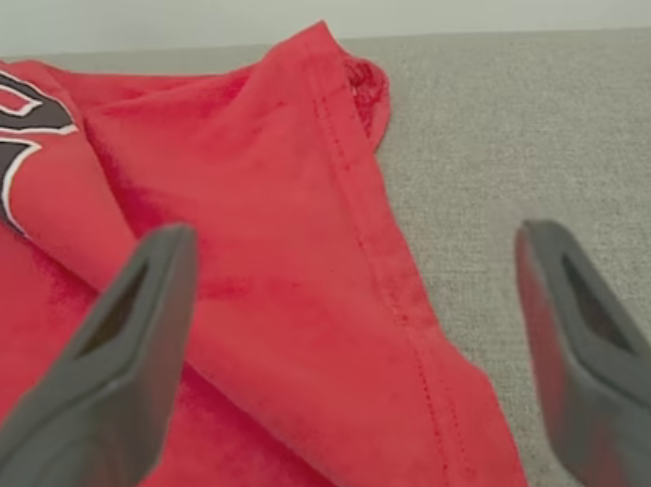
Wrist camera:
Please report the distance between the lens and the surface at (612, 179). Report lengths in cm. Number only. 29.7
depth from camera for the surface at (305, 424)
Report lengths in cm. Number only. 18.9
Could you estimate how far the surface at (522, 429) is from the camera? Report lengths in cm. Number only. 21.0
